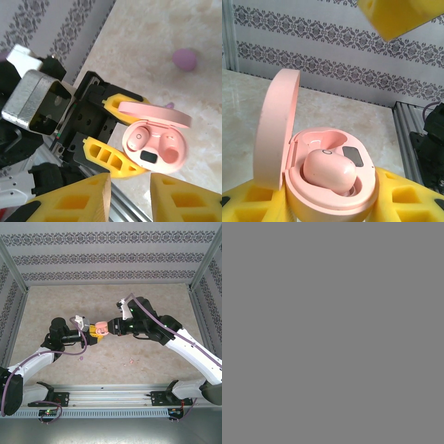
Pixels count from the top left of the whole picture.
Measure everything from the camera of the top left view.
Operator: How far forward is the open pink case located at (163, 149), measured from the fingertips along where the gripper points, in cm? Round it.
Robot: 5
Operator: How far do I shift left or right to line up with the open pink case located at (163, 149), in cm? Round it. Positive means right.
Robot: +3
